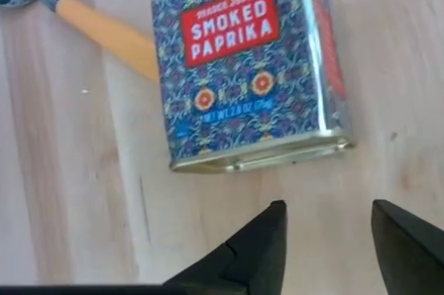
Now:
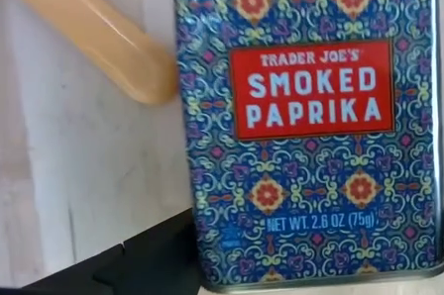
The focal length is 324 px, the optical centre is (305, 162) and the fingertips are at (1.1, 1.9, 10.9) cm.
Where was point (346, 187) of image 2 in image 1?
[252, 84]
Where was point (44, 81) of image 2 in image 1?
[121, 96]
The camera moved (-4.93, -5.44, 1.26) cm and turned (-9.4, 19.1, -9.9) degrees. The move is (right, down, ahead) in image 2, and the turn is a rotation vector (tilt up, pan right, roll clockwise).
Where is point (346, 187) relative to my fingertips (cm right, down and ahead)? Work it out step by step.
Same point in image 1: (252, 84)
Lens distortion: small
Corrected for the turn = (252, 84) rotated by (9.4, -19.1, 9.9) degrees = (146, -9)
Parallax in x = 146 − 346 = -200 px
Pixels from centre = 146 − 305 = -159 px
Depth = (focal length × move right − pixels from centre × move ahead) / parallax = (324 × (-4.93) − (-159) × 1.26) / (-200) = (-1597.32 − (-200.34)) / (-200) = -1396.98 / (-200) = 7.0 cm
Right of the camera = (x − centre x) × depth / focal length = (346 − 305) × 7.0 / 324 = 0.9 cm
Down from the camera = (y − centre y) × depth / focal length = (187 − 162) × 7.0 / 324 = 0.5 cm
Offset = (right, down, depth) − fingertips = (0.9, 0.5, 7.0) − (1.1, 1.9, 10.9) = (-0.2, -1.4, -3.9) cm
Would closing now pinch that exact spot? no
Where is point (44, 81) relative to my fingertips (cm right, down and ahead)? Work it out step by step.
Same point in image 1: (121, 96)
Lens distortion: small
Corrected for the turn = (121, 96) rotated by (9.4, -19.1, 9.9) degrees = (-58, -50)
Parallax in y = -50 − 81 = -131 px
Pixels from centre = -50 − 162 = -212 px
Depth = (focal length × move down − pixels from centre × move ahead) / parallax = (324 × (-5.44) − (-212) × 1.26) / (-131) = (-1762.56 − (-267.12)) / (-131) = -1495.44 / (-131) = 11.4 cm
Right of the camera = (x − centre x) × depth / focal length = (44 − 305) × 11.4 / 324 = -9.2 cm
Down from the camera = (y − centre y) × depth / focal length = (81 − 162) × 11.4 / 324 = -2.9 cm
Offset = (right, down, depth) − fingertips = (-9.2, -2.9, 11.4) − (1.1, 1.9, 10.9) = (-10.3, -4.8, 0.5) cm
Would closing now pinch that exact spot? no
